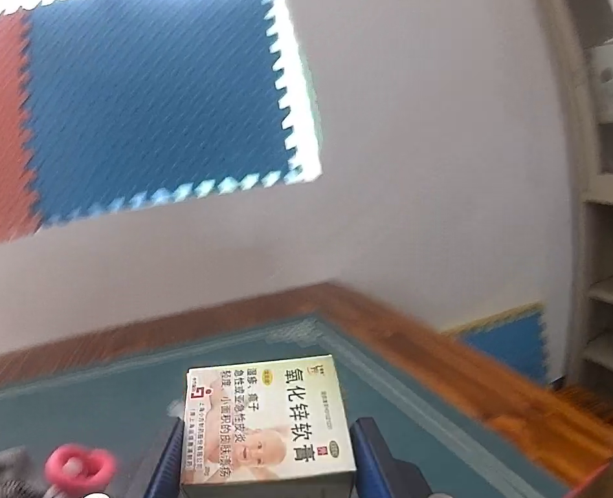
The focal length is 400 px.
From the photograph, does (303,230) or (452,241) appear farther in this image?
(452,241)

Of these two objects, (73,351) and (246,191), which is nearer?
(73,351)

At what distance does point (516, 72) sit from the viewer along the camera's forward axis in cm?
100.2

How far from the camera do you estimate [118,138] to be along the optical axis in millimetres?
711

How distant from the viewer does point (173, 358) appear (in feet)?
1.704

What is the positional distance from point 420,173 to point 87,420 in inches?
33.04

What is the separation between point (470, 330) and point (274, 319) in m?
0.618

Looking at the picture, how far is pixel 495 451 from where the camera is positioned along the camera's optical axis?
26.0 cm

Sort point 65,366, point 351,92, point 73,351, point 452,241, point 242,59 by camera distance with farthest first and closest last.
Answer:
point 452,241 > point 351,92 > point 242,59 > point 73,351 > point 65,366

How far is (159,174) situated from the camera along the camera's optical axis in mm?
745

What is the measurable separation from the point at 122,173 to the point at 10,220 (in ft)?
0.832

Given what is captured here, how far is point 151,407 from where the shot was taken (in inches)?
15.34

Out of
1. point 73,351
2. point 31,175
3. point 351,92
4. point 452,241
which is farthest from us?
point 452,241

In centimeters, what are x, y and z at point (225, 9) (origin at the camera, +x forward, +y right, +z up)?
(75.0, -15.7, 53.8)

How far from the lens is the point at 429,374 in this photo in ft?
1.329

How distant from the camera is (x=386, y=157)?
88.0 cm

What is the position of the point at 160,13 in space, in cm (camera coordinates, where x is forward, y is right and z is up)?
(70.7, -28.7, 52.4)

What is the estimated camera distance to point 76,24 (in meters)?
0.649

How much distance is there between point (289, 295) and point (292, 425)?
26.39 inches

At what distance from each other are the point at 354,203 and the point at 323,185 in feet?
0.265

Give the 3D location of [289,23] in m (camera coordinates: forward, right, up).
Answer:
(0.788, -0.025, 0.509)

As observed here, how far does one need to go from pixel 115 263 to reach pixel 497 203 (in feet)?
3.134

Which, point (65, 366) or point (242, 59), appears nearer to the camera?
point (65, 366)
